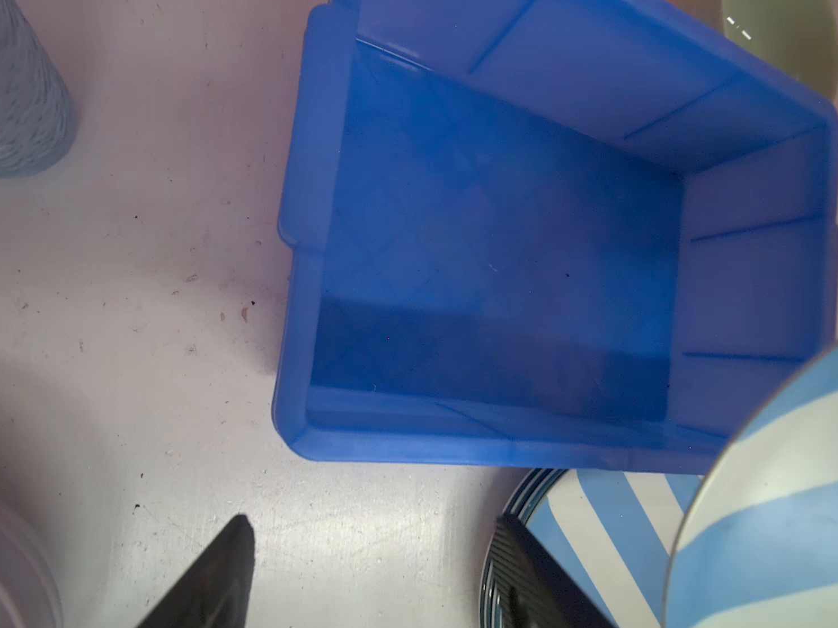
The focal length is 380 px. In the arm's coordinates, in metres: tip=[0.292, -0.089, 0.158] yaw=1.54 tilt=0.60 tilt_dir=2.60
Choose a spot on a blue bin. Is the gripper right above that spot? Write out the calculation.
Blue bin: at (557, 226)
Going straight down, the gripper lands at: (324, 471)
Error right in the image ≈ 0.203 m
Error up in the image ≈ 0.131 m
Image right, in the arm's axes = (cos(yaw), sin(yaw)) = (cos(1.54), sin(1.54)) = (0.031, 1.000)
Image up, in the arm's axes = (-sin(yaw), cos(yaw)) = (-1.000, 0.031)
Move = error right × image right + error up × image up = 0.203 × (0.031, 1.000) + 0.131 × (-1.000, 0.031) = (-0.125, 0.207) m
Target = tip + move = (0.292, -0.089) + (-0.125, 0.207) = (0.167, 0.118) m
Length of the move = √((-0.125)² + 0.207²) = 0.242 m
Lined up (within 0.02 m)? 0.242 ≥ 0.02, so no
